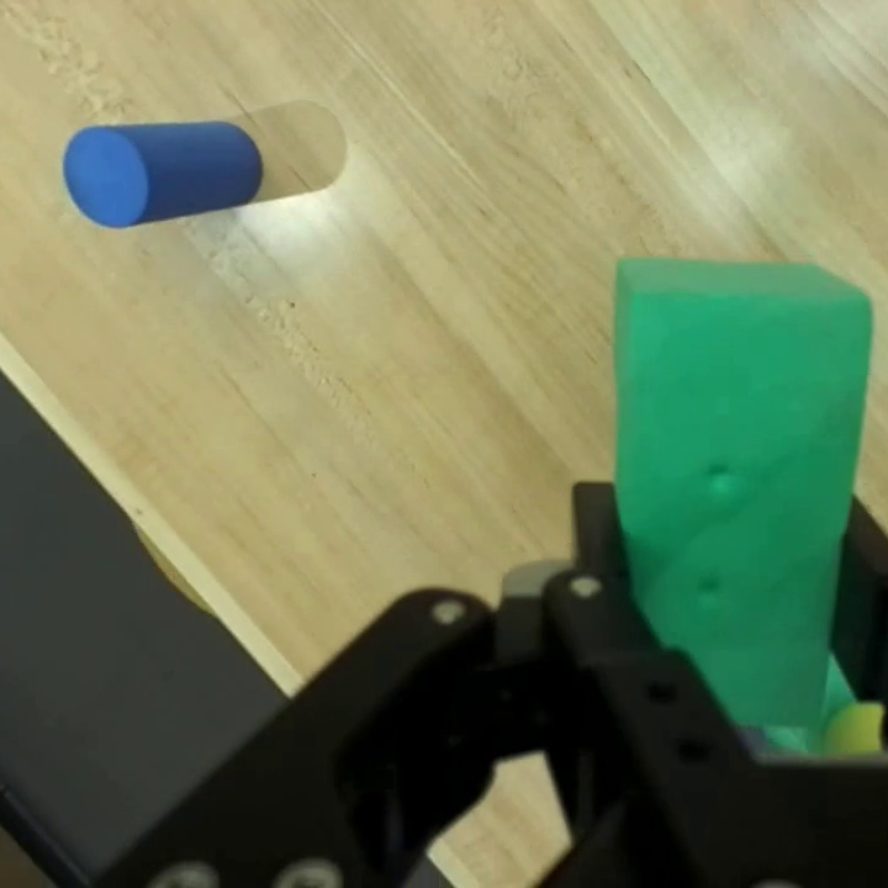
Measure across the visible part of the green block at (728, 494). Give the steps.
True span ≈ 3.8 cm
Endpoints: (617, 490), (850, 499)
Apparent span = √((850 - 617)² + (499 - 490)²) = 233 px
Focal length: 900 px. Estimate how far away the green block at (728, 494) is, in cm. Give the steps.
Distance from the camera = focal length · true span / apparent span = 900 · 3.8 / 233 = 14.7 cm
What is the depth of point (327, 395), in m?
0.439
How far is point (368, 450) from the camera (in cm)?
44.4
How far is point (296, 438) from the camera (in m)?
0.452
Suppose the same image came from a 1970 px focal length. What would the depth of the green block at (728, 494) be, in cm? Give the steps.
Distance from the camera = focal length · true span / apparent span = 1970 · 3.8 / 233 = 32.1 cm
